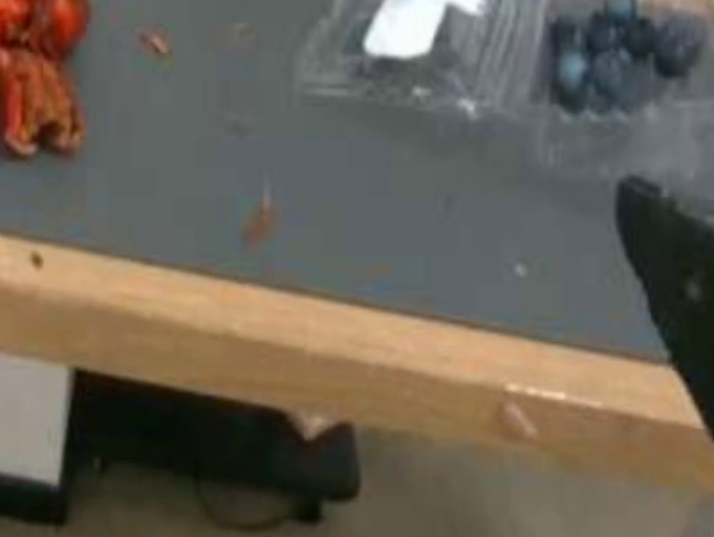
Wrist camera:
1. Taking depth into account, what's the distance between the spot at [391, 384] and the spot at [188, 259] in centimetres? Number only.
7.9
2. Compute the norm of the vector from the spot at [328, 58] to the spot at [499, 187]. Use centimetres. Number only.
10.6
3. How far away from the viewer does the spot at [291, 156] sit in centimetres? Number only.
39.6
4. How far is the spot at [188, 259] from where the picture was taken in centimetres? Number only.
31.8
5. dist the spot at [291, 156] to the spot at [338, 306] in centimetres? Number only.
8.6
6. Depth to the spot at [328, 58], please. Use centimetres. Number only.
47.4
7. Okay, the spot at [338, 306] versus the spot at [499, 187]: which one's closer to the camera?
spot at [338, 306]
